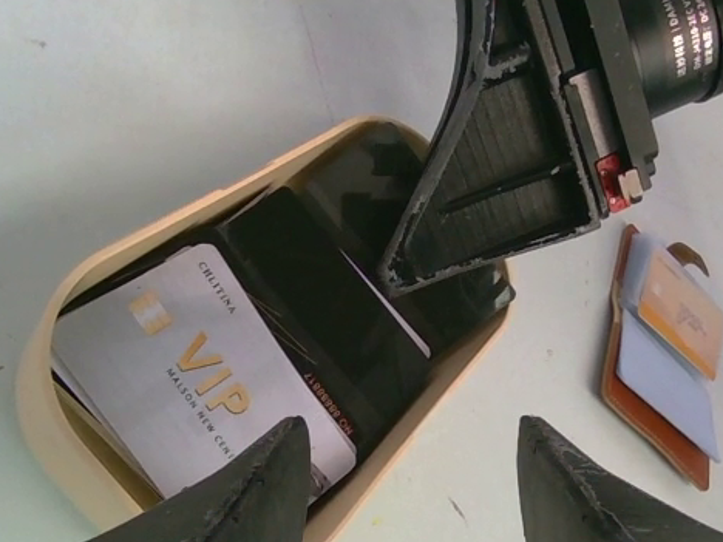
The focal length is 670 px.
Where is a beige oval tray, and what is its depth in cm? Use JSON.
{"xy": [108, 493], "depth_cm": 16.3}
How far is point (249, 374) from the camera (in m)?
0.205
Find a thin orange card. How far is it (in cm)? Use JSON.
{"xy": [682, 312], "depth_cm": 43.2}
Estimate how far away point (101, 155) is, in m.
0.228
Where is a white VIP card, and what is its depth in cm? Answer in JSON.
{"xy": [167, 351], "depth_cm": 19.4}
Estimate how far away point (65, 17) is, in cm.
23.6
